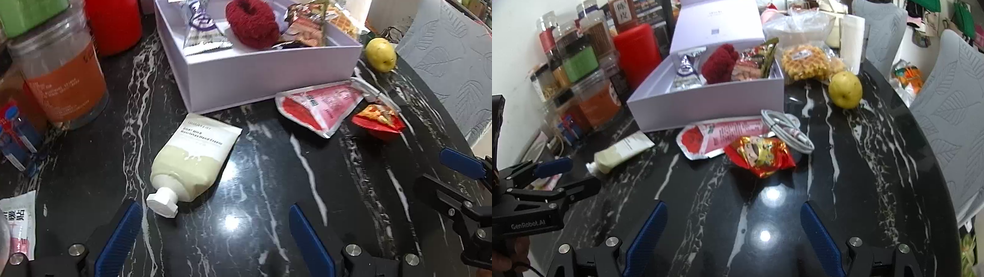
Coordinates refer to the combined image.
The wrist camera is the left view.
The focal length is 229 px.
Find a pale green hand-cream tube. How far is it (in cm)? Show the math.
Location: (193, 161)
Edge pixels: (160, 150), (215, 180)
Size in pixels = √((215 - 160)² + (180 - 150)²) = 63 px
Actual size ≈ 4.8 cm
Depth = focal length × actual size / size in pixels = 229 × 4.8 / 63 = 17.4 cm
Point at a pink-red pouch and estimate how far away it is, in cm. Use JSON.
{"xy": [322, 105], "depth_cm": 21.7}
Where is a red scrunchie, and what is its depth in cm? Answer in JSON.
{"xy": [253, 19], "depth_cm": 26.0}
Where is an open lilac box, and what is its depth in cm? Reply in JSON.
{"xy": [273, 75], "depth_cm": 21.4}
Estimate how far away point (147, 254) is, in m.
0.14
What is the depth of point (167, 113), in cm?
22.4
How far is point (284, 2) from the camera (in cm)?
33.6
